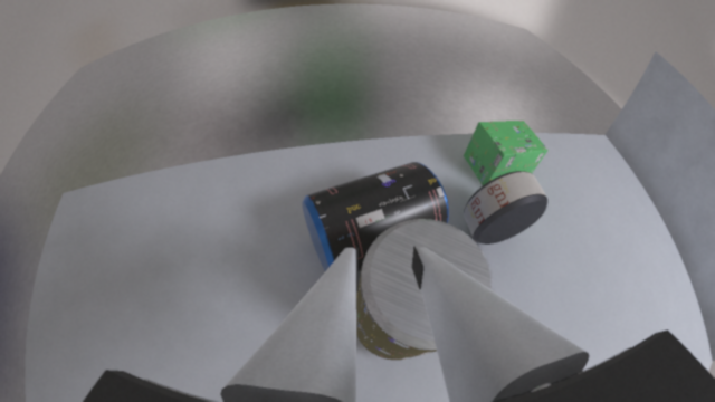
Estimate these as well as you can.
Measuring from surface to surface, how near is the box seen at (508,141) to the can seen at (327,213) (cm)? 10
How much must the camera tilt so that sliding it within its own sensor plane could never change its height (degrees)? 36
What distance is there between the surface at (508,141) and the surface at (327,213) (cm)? 23
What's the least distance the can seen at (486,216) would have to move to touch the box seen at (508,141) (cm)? 4
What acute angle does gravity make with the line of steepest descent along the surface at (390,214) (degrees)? 60
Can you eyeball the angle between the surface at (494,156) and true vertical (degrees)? 0
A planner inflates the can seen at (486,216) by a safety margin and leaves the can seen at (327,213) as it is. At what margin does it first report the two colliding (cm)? 3
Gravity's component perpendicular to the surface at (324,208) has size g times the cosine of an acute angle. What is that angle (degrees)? 5
